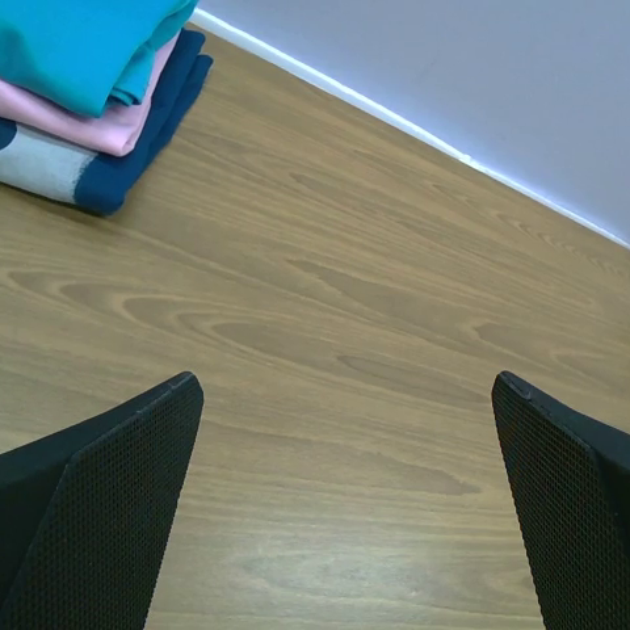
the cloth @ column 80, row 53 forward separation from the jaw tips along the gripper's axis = 22.0 cm
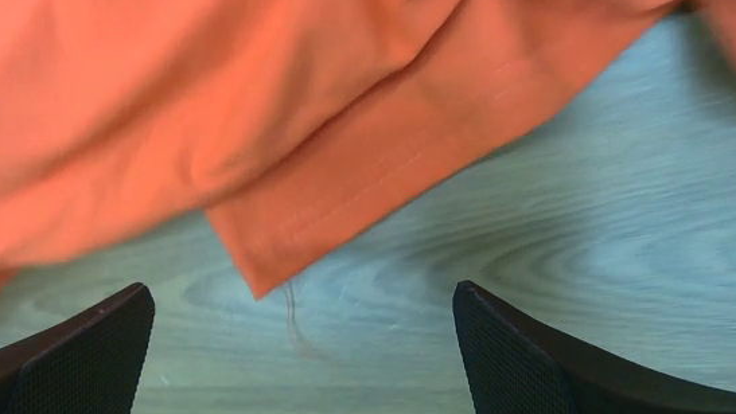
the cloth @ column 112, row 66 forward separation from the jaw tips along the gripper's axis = 8.5 cm
